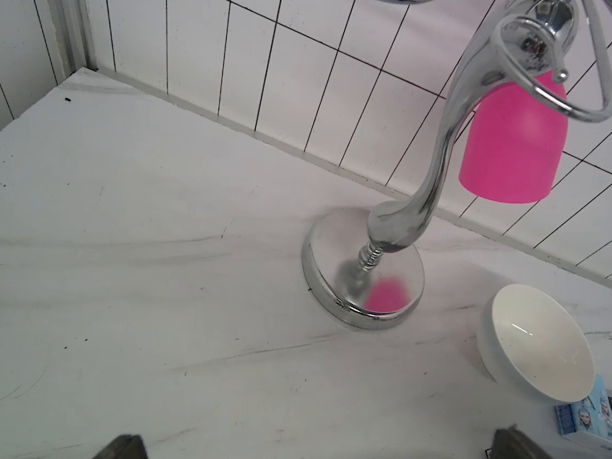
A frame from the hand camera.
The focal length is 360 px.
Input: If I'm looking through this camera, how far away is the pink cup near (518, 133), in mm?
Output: 292 millimeters or so.
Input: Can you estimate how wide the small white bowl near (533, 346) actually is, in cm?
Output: Roughly 12.3 centimeters.
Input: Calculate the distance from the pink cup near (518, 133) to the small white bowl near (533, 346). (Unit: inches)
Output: Somewhere around 9.6 inches.
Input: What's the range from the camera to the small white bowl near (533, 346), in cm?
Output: Somewhere near 41.2 centimeters.
